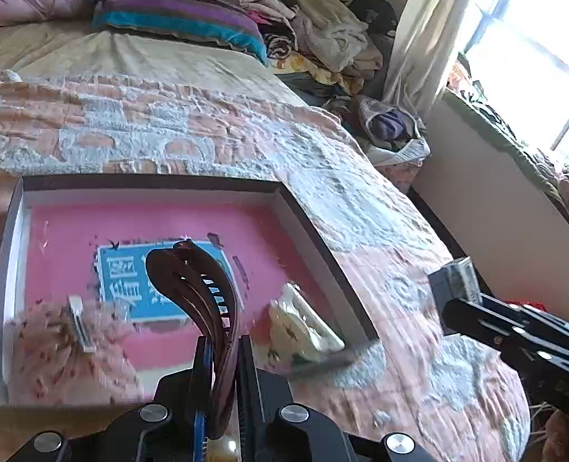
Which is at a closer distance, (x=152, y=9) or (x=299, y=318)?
(x=299, y=318)

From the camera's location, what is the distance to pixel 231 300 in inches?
4.65

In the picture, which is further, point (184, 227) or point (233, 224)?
point (233, 224)

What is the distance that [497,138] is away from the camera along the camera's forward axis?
4.715 ft

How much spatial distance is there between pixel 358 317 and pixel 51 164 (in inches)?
14.92

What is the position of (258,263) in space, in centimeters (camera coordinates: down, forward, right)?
(3.3, 34.9, -2.6)

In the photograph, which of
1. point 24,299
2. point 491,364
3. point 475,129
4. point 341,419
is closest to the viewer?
point 24,299

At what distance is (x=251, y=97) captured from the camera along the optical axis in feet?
2.256

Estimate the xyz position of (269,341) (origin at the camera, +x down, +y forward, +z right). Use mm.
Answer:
(94, 284, -12)

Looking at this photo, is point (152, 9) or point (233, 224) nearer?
point (233, 224)

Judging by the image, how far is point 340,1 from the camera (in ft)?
5.506

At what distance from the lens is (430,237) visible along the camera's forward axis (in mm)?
583

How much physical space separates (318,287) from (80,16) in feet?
3.900

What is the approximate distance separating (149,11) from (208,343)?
112.0 cm

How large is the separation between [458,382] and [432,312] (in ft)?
0.338

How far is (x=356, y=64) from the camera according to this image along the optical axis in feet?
5.406

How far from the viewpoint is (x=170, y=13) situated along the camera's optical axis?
89.2cm

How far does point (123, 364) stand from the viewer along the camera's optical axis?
19.2 centimetres

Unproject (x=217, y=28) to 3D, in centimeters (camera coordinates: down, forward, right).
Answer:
(-69.0, 99.1, -19.0)

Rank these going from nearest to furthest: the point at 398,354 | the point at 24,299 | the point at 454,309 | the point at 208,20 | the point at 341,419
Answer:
the point at 454,309
the point at 24,299
the point at 341,419
the point at 398,354
the point at 208,20

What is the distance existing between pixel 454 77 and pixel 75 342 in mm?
2098

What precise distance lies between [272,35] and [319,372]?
1.540 m

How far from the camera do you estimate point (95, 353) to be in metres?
0.180
